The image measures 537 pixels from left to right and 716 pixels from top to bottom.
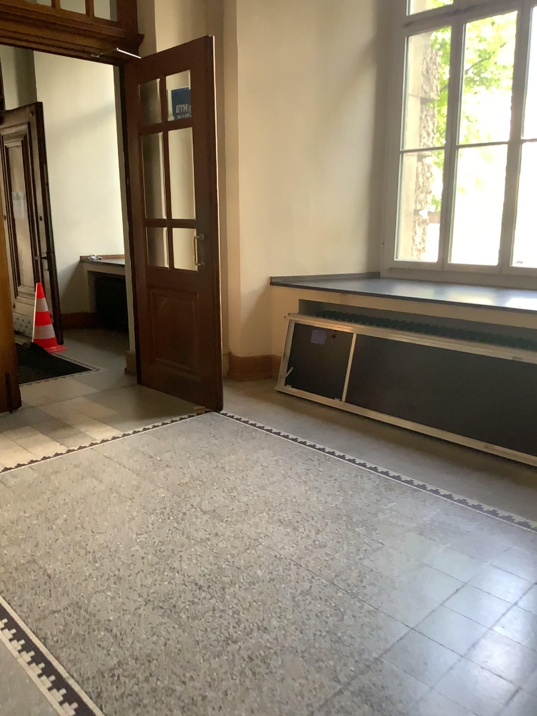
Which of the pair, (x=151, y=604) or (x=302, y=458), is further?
(x=302, y=458)

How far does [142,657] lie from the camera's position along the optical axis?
79.4 inches

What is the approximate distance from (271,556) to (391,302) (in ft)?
8.32

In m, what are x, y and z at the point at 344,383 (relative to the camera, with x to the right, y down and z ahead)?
(0.60, 0.26, 4.65)

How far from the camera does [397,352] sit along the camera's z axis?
433cm

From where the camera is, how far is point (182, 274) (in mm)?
4629

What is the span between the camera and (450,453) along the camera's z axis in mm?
3758

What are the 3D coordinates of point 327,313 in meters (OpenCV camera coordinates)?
(0.49, -0.30, 4.89)

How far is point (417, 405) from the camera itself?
421cm

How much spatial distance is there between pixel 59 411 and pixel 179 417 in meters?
0.90

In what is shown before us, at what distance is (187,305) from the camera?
4.61 metres

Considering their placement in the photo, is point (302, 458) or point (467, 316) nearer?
point (302, 458)

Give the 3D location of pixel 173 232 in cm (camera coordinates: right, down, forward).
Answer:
(-74, -93, 468)

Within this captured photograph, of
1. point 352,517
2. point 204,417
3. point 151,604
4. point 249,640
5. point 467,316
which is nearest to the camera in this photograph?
point 249,640

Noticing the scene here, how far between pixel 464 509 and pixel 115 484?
73.9 inches

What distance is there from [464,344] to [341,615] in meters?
2.32

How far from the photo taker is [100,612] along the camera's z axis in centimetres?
223

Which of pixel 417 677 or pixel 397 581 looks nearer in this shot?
pixel 417 677

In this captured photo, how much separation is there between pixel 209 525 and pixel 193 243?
232 centimetres

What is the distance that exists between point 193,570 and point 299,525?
1.99 ft

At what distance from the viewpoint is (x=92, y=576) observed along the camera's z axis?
2.46 m

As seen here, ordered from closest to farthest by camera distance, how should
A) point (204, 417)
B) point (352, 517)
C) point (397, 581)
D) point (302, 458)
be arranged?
1. point (397, 581)
2. point (352, 517)
3. point (302, 458)
4. point (204, 417)

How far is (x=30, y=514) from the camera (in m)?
2.96
